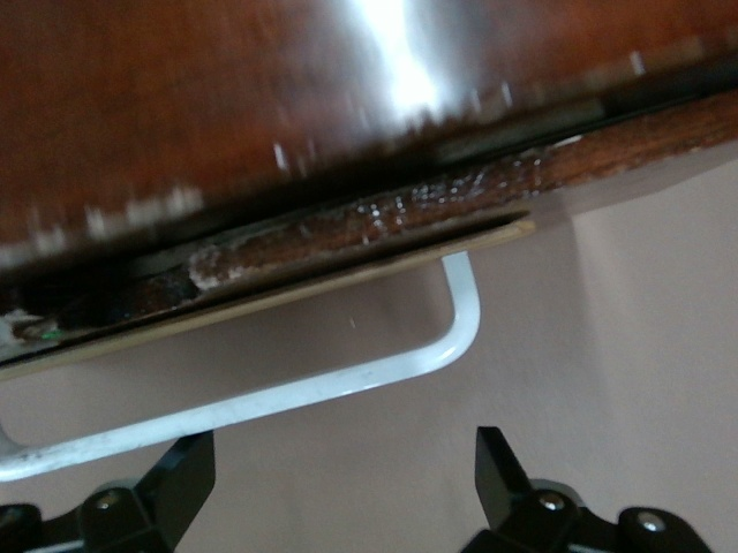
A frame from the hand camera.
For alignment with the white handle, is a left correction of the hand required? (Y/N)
Y
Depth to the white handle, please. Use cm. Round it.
13 cm
